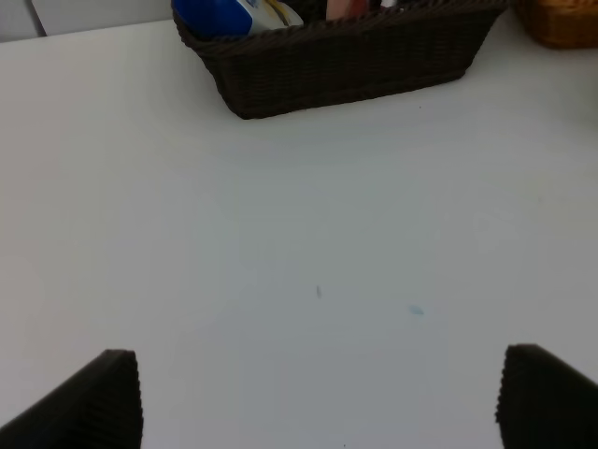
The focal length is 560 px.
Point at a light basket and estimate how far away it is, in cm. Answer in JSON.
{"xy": [561, 22], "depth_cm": 53.6}
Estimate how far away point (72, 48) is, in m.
0.591
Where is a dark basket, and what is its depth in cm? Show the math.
Location: (346, 65)
Edge pixels: (205, 64), (480, 45)
Size in pixels = sqrt((480 - 205)^2 + (64 - 45)^2) = 276 px
Real size: about 24.8 cm
Distance = focal length * real size / size in pixels = 560 * 24.8 / 276 = 50.3 cm
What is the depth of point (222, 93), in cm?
51.0
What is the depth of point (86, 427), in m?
0.096
